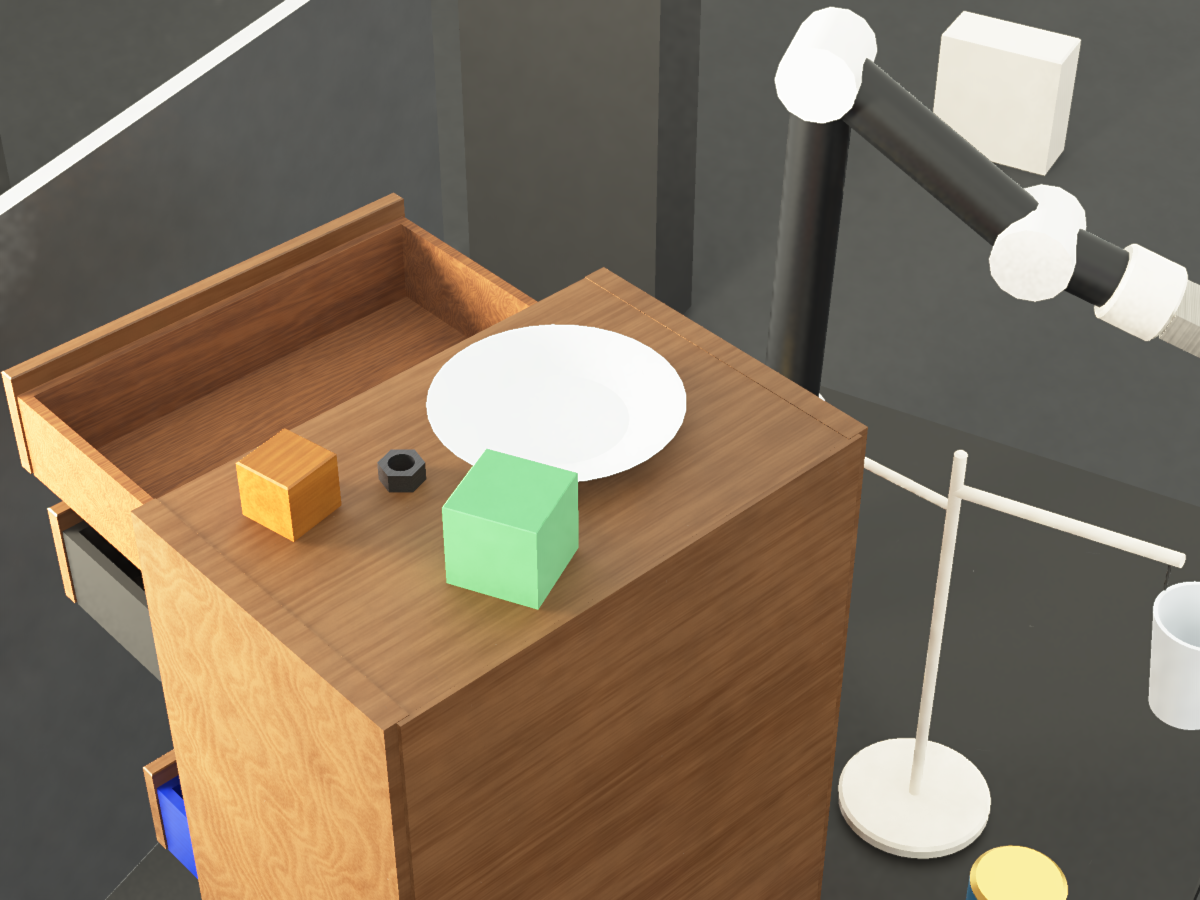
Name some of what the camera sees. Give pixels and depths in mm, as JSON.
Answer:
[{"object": "plate", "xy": [558, 399], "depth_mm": 1362}, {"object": "cube", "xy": [511, 528], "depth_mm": 1181}]

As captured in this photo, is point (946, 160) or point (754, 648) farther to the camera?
point (946, 160)

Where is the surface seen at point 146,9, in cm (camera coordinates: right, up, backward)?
(-98.6, 95.8, -457.9)

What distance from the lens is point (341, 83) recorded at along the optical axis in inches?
84.96

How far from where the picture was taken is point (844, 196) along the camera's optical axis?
398.3cm

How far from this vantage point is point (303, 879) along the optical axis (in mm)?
1333

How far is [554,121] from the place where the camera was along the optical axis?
343.0cm

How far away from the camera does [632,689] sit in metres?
1.289

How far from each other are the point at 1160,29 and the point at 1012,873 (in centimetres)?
326.2

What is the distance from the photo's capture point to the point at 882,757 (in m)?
1.836

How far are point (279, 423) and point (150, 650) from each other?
7.37 inches

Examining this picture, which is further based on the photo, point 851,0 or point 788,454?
point 851,0

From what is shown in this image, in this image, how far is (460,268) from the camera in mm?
1561

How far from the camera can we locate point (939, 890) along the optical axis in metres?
1.740

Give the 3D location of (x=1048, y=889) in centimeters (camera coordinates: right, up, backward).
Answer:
(34.1, -33.4, -160.1)

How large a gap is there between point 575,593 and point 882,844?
2.119 ft

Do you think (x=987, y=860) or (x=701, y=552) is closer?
(x=701, y=552)

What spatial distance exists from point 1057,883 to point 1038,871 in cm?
1.7
